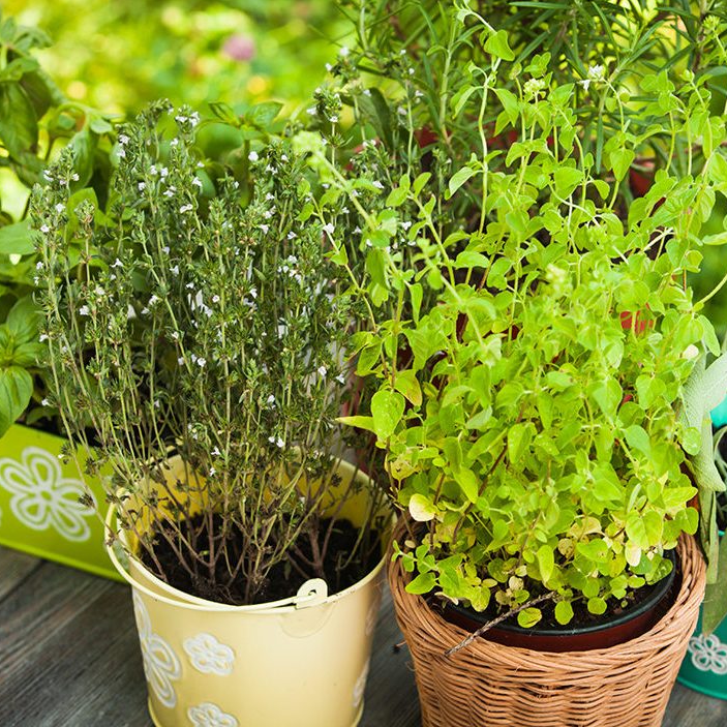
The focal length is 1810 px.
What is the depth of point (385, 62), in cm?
96.3
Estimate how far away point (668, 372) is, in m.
0.830
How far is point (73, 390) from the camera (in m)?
0.892
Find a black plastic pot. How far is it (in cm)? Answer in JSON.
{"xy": [576, 634], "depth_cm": 86.3}
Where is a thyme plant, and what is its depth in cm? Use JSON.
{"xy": [204, 350], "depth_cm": 86.1}
